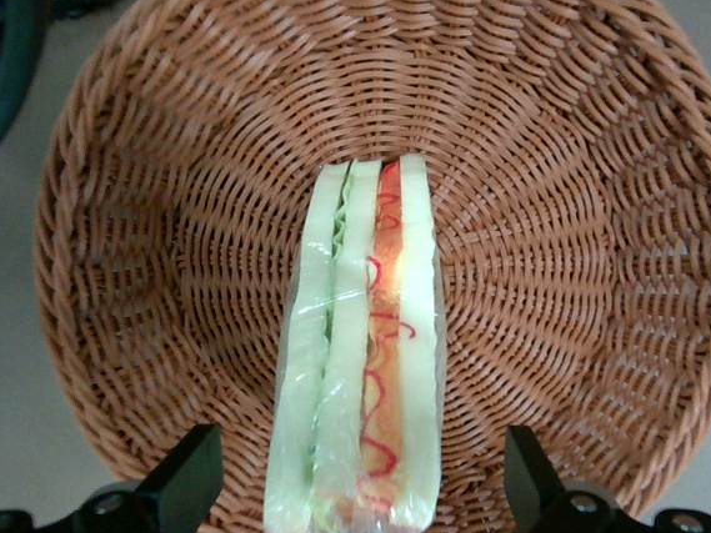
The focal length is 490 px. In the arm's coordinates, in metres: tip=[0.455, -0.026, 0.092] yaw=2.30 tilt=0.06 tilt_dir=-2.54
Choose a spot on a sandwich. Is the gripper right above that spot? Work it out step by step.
Sandwich: at (362, 377)
Going straight down, the gripper lands at: (367, 437)
Gap right in the image ≈ -0.001 m
Gap up in the image ≈ 0.023 m
Image right, in the arm's axes = (cos(yaw), sin(yaw)) = (cos(2.30), sin(2.30)) = (-0.666, 0.746)
Image up, in the arm's axes = (-sin(yaw), cos(yaw)) = (-0.746, -0.666)
Move = gap right × image right + gap up × image up = -0.001 × (-0.666, 0.746) + 0.023 × (-0.746, -0.666) = (-0.016, -0.016) m
Target = tip + move = (0.455, -0.026) + (-0.016, -0.016) = (0.439, -0.042) m
Length of the move = √((-0.016)² + (-0.016)²) = 0.023 m
Lined up (within 0.02 m)? 0.023 ≥ 0.02, so no
